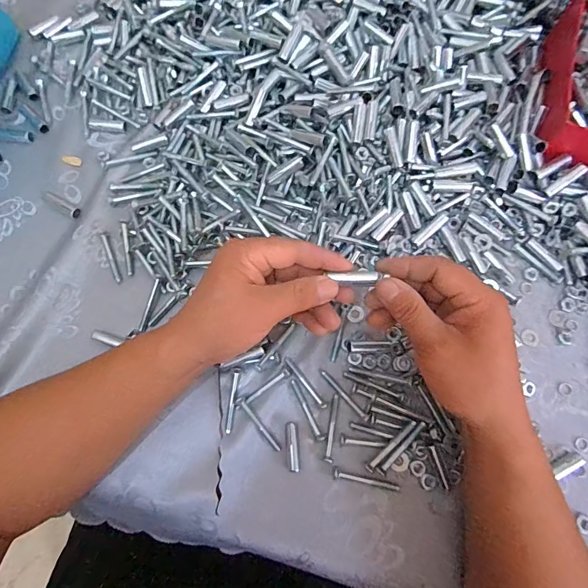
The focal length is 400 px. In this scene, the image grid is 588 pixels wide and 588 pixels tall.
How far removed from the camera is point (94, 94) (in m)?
0.444

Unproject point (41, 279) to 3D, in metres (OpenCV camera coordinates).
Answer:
(-0.240, -0.014, 0.380)

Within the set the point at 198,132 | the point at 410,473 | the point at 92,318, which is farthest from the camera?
the point at 198,132

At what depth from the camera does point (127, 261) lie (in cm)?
38.8

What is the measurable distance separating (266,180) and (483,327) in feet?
0.814

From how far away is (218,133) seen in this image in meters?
0.422

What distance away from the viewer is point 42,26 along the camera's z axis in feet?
1.532

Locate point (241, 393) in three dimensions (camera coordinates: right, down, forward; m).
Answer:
(-0.047, 0.089, 0.354)

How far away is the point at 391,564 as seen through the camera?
322 millimetres

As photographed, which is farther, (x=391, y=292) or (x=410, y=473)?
(x=410, y=473)

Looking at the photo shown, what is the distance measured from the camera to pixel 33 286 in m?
0.382

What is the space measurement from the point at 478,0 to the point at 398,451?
507mm

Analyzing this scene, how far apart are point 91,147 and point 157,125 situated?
75 millimetres

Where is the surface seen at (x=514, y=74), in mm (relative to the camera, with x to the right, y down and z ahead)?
(233, -232, 422)

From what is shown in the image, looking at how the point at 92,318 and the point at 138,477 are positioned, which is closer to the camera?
the point at 138,477

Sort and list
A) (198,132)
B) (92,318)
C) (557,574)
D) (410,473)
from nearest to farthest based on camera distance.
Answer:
(557,574)
(410,473)
(92,318)
(198,132)

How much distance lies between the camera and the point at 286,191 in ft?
1.341

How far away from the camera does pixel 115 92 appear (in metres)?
0.446

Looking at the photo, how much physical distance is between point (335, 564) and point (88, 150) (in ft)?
1.523

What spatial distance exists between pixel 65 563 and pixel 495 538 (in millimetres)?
503

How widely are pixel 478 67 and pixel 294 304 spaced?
361 mm

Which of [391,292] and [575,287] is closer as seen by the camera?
[391,292]

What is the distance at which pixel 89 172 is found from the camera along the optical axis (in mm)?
422
